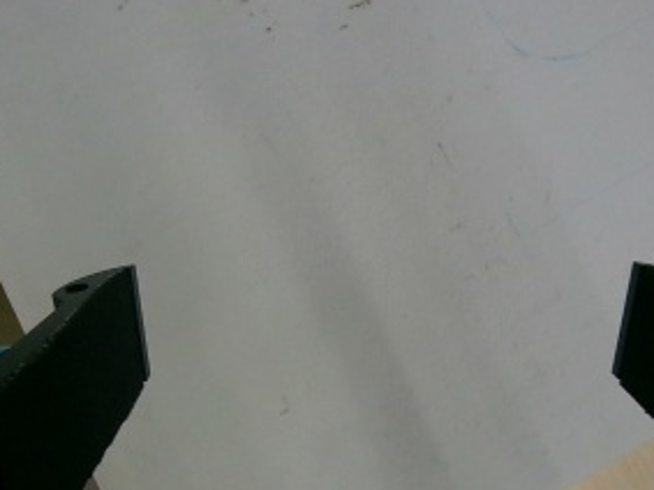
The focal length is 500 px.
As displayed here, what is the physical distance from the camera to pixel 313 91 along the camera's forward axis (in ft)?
0.905

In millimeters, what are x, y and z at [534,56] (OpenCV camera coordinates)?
(116, -105, 281)

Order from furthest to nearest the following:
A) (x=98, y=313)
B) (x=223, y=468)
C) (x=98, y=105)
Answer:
(x=98, y=105), (x=223, y=468), (x=98, y=313)

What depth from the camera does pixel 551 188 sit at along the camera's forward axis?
27.3 centimetres

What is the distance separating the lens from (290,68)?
27.7cm

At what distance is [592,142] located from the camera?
0.276 meters

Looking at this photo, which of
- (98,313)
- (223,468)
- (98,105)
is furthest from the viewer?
(98,105)

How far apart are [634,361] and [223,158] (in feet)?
0.726

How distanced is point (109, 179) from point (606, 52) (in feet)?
0.930

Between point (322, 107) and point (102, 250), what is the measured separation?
0.140 meters

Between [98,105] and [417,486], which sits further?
[98,105]

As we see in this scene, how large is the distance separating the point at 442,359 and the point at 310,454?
83 millimetres

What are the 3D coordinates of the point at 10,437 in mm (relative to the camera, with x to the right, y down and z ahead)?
(-39, 24, 60)

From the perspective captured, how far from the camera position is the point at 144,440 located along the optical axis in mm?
252

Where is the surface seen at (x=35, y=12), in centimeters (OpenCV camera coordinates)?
(-16.2, -12.9, 27.8)

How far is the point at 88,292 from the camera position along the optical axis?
0.083 m

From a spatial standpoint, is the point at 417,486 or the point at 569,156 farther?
the point at 569,156

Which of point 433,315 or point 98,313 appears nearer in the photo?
point 98,313

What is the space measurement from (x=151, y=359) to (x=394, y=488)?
0.459 ft

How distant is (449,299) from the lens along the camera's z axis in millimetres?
264

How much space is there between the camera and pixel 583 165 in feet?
0.901

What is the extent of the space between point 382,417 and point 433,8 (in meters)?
0.225

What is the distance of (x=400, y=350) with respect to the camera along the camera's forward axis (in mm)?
260
